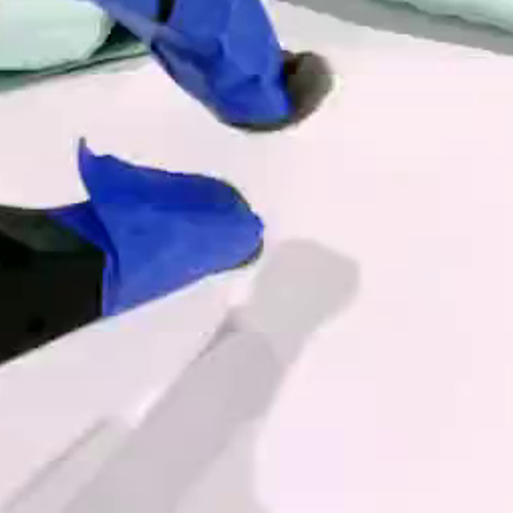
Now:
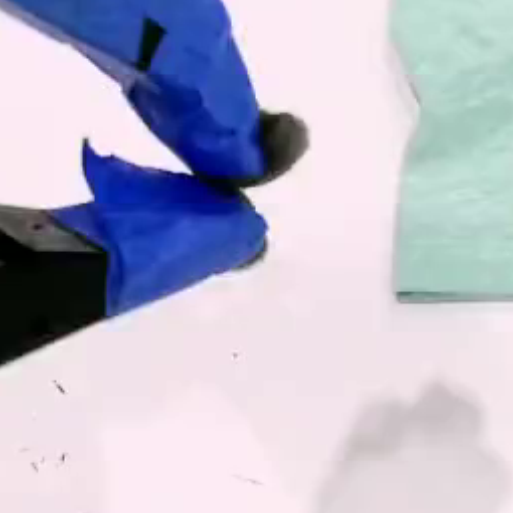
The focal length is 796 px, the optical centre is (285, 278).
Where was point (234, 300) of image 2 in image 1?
out of view
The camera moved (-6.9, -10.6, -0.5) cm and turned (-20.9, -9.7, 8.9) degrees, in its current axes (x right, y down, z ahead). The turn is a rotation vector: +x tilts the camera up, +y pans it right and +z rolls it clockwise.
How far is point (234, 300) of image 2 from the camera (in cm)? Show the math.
Match in image 1: out of view, so can't triangulate
Depth ≈ 20.7 cm
